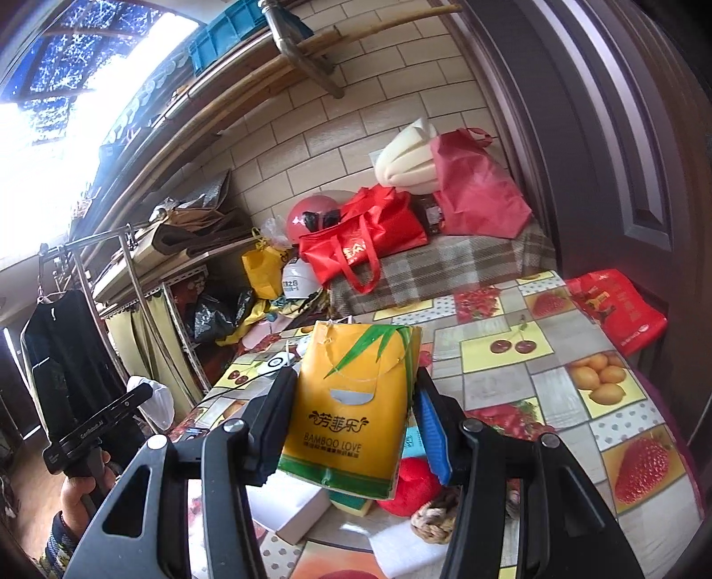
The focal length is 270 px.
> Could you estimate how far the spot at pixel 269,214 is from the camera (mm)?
1279
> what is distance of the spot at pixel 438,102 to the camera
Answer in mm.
883
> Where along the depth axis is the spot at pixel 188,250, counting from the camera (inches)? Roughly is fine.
34
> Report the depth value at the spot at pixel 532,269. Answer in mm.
652
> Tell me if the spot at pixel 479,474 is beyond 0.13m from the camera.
No
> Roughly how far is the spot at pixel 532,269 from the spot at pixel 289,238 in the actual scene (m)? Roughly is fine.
0.91
